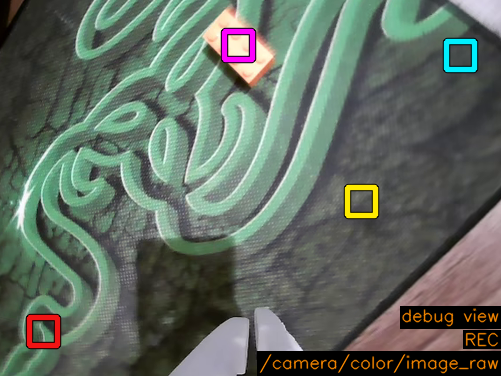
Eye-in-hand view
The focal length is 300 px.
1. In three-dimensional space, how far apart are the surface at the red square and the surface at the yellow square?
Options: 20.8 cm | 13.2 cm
20.8 cm
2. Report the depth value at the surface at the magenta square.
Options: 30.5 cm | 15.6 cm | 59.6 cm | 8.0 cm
15.6 cm
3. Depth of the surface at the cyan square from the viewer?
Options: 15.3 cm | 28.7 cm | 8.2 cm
15.3 cm
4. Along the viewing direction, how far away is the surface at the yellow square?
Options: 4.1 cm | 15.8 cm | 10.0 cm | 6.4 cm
15.8 cm
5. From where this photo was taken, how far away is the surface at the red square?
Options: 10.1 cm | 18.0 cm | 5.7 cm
18.0 cm
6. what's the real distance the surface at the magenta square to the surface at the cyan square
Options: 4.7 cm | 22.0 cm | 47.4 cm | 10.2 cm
10.2 cm
